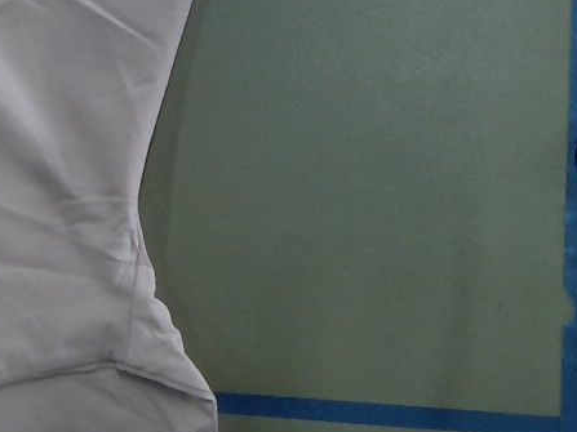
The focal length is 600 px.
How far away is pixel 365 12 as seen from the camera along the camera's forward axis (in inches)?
11.44

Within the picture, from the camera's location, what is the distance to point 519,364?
0.899 feet

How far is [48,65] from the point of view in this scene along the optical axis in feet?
0.955

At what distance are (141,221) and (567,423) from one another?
0.216 meters

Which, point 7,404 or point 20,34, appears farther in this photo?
point 20,34

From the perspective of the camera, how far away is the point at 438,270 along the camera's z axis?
0.914 feet

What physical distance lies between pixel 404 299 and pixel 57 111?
0.190 m

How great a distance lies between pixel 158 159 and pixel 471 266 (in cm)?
15.6

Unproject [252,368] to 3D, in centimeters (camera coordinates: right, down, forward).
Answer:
(-1.7, 7.1, 27.6)

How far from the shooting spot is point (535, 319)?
0.904ft

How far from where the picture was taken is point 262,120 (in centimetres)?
28.7

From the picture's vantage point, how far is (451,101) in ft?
0.938

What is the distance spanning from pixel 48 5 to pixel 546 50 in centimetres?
24.4

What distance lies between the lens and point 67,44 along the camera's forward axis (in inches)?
11.50

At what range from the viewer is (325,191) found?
0.283m

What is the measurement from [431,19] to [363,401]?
18.4 centimetres

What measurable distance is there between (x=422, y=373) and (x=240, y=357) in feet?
0.274

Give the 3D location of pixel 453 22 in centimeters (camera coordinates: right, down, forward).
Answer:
(7.9, -9.3, 28.9)

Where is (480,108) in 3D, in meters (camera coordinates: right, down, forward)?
(0.091, -0.051, 0.285)
